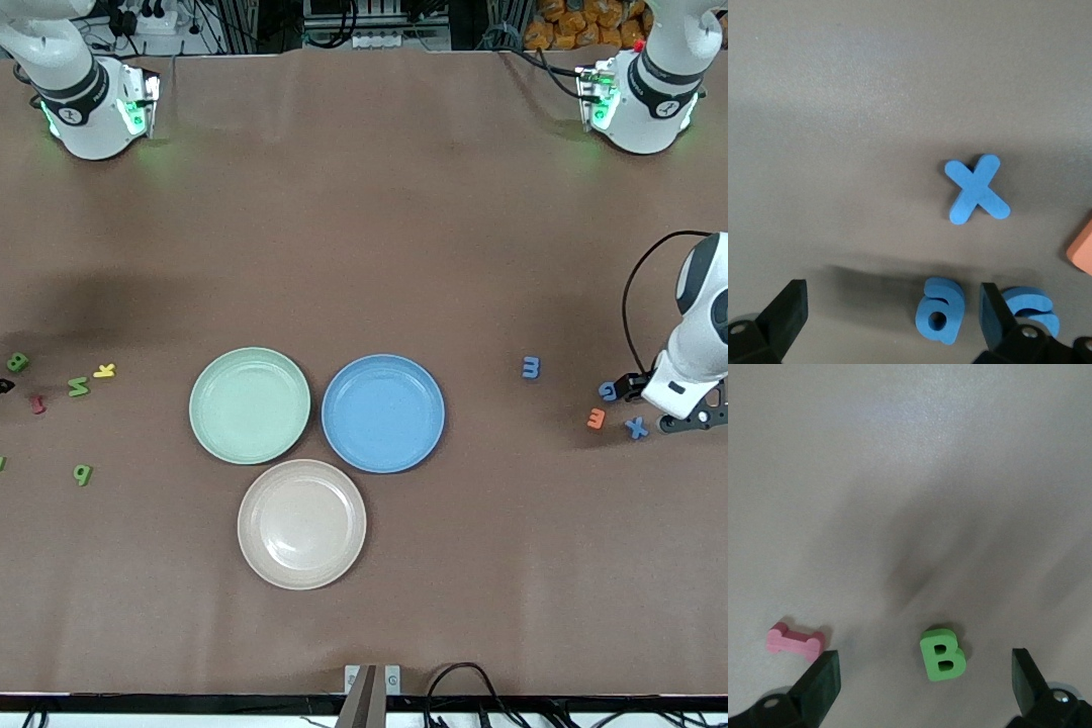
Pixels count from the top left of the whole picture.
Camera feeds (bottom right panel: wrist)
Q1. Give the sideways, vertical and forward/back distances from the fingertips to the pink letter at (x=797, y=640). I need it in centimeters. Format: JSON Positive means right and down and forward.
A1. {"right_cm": -7.8, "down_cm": -0.2, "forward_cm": 1.3}

